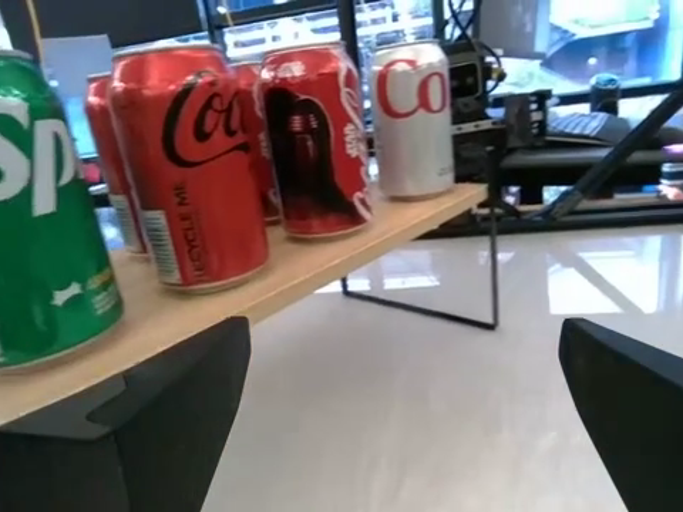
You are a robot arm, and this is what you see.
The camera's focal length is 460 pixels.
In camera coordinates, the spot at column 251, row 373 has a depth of 442 millimetres.
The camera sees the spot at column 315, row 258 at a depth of 282 millimetres.
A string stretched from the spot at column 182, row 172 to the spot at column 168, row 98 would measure 34 millimetres.
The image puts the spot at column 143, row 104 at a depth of 213 millimetres.
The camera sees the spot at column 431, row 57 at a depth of 350 millimetres.
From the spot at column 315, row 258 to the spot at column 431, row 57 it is 188 millimetres.
